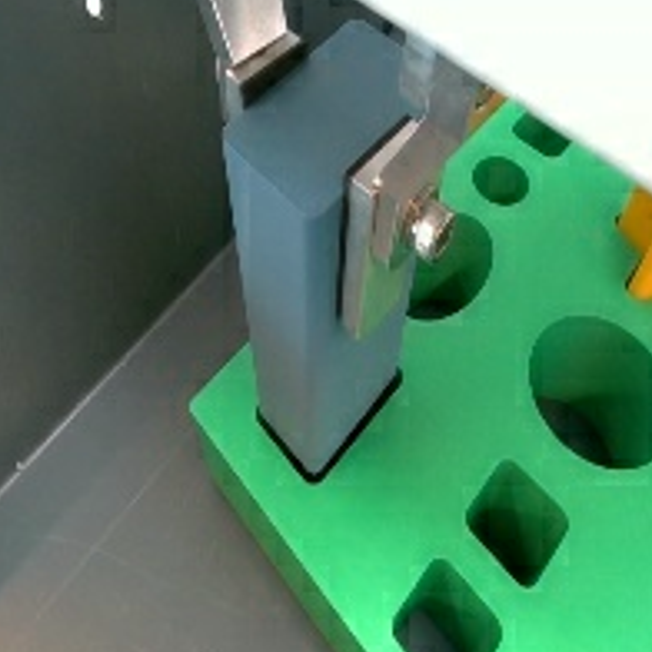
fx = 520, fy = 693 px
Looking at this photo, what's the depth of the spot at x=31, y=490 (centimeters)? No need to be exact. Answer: I'd estimate 24 centimeters.
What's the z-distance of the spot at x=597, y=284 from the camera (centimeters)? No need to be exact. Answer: Roughly 23 centimeters from the viewpoint.
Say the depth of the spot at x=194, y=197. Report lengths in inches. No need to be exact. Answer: The camera is 11 inches from the spot at x=194, y=197.
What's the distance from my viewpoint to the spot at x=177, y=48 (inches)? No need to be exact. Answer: Its depth is about 10 inches.
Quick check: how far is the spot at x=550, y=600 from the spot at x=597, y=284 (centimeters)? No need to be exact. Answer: About 11 centimeters, straight-line.
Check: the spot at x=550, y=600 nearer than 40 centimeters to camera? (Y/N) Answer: Y
